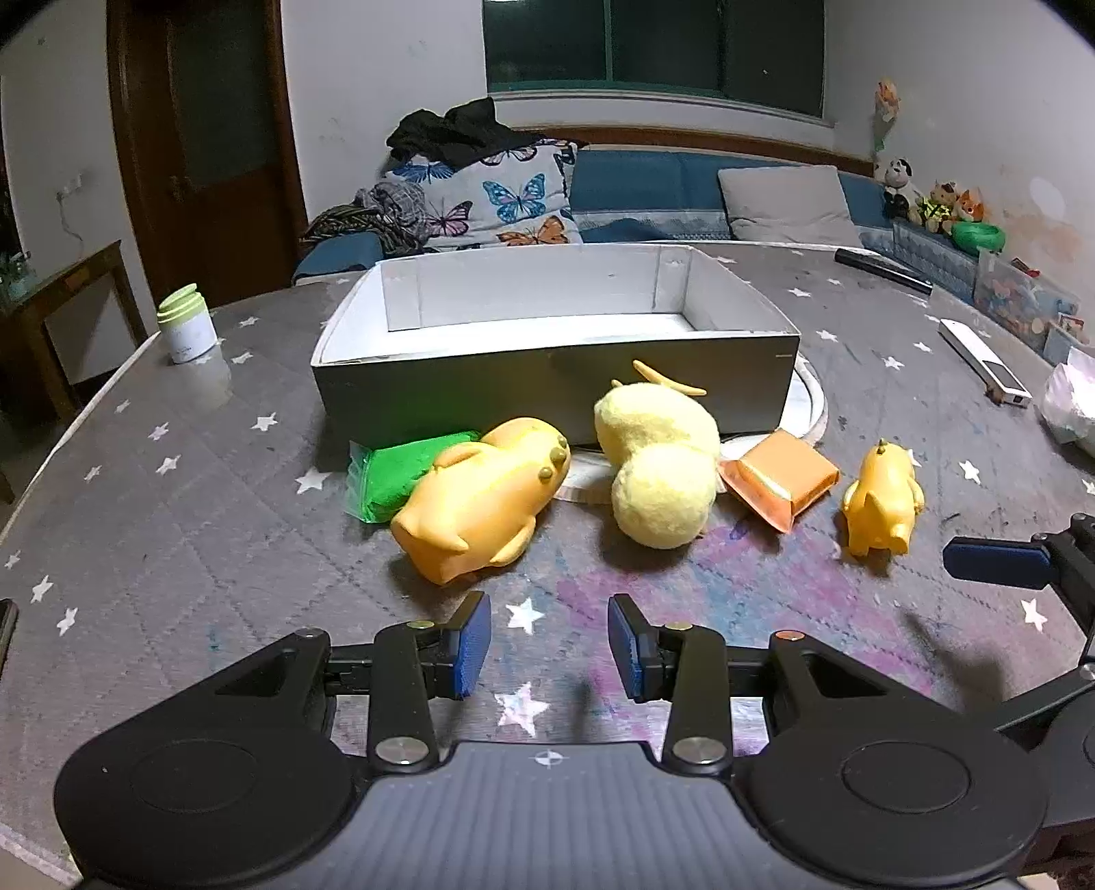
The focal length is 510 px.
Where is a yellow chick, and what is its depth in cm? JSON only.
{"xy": [659, 437], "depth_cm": 22.7}
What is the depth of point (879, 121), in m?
1.77
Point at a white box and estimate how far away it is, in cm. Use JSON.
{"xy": [522, 359], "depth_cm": 25.7}
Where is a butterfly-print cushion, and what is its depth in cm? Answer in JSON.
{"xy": [514, 193], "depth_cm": 148.7}
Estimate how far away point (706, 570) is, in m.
0.23
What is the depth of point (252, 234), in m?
1.80
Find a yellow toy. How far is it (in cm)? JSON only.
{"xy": [469, 514], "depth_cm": 20.7}
